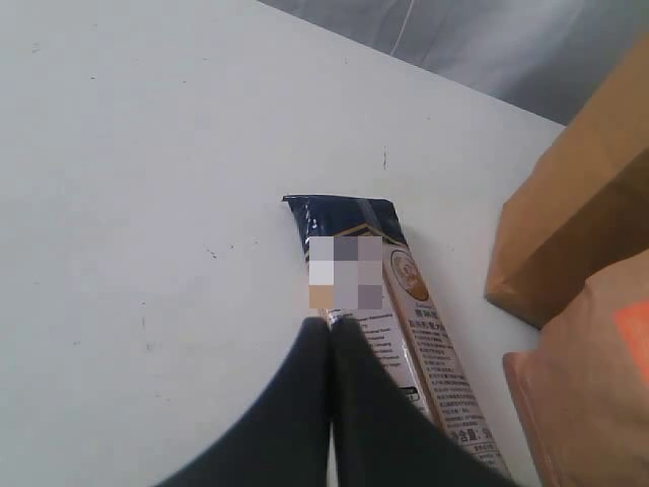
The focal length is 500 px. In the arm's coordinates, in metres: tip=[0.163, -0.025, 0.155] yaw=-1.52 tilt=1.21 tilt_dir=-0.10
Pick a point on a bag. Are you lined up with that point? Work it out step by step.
Bag: pixel (578, 224)
Going straight down, the gripper lands: below the picture
Gap right in the picture ~ 0.207 m
Gap up in the picture ~ 0.183 m
Picture right, in the arm's axes = (cos(yaw), sin(yaw)) = (cos(-1.52), sin(-1.52)) = (0.051, -0.999)
Picture up, in the arm's axes = (-sin(yaw), cos(yaw)) = (0.999, 0.051)
Move = gap right * picture right + gap up * picture up = 0.207 * (0.051, -0.999) + 0.183 * (0.999, 0.051) = (0.193, -0.197) m
Target = tip + move = (0.163, -0.025) + (0.193, -0.197) = (0.356, -0.222) m
Length of the move = sqrt(0.193**2 + (-0.197)**2) = 0.276 m
Lined up (within 0.02 m)? 0.276 >= 0.02, so no
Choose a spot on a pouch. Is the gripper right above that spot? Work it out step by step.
Pouch: pixel (592, 386)
Going straight down, the gripper lands: below the picture
Gap right in the picture ~ 0.202 m
Gap up in the picture ~ 0.082 m
Picture right, in the arm's axes = (cos(yaw), sin(yaw)) = (cos(-1.52), sin(-1.52)) = (0.051, -0.999)
Picture up, in the arm's axes = (-sin(yaw), cos(yaw)) = (0.999, 0.051)
Move = gap right * picture right + gap up * picture up = 0.202 * (0.051, -0.999) + 0.082 * (0.999, 0.051) = (0.092, -0.198) m
Target = tip + move = (0.163, -0.025) + (0.092, -0.198) = (0.255, -0.223) m
Length of the move = sqrt(0.092**2 + (-0.198)**2) = 0.218 m
Lined up (within 0.02 m)? 0.218 >= 0.02, so no
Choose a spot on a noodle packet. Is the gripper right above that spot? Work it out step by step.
Noodle packet: pixel (406, 304)
Going straight down, the gripper lands: below the picture
Gap right in the picture ~ 0.112 m
Gap up in the picture ~ 0.141 m
Picture right, in the arm's axes = (cos(yaw), sin(yaw)) = (cos(-1.52), sin(-1.52)) = (0.051, -0.999)
Picture up, in the arm's axes = (-sin(yaw), cos(yaw)) = (0.999, 0.051)
Move = gap right * picture right + gap up * picture up = 0.112 * (0.051, -0.999) + 0.141 * (0.999, 0.051) = (0.147, -0.105) m
Target = tip + move = (0.163, -0.025) + (0.147, -0.105) = (0.310, -0.130) m
Length of the move = sqrt(0.147**2 + (-0.105)**2) = 0.181 m
Lined up (within 0.02 m)? 0.181 >= 0.02, so no
